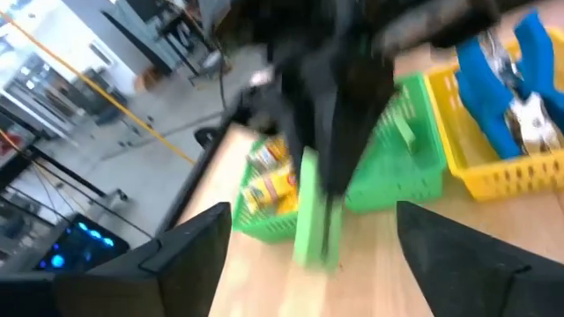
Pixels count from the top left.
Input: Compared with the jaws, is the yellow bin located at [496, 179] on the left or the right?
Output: right
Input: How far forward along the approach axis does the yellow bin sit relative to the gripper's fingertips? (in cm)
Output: 10.2 cm
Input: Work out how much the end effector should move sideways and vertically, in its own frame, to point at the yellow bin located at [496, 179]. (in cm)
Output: 15.2 cm to the right, 3.1 cm down
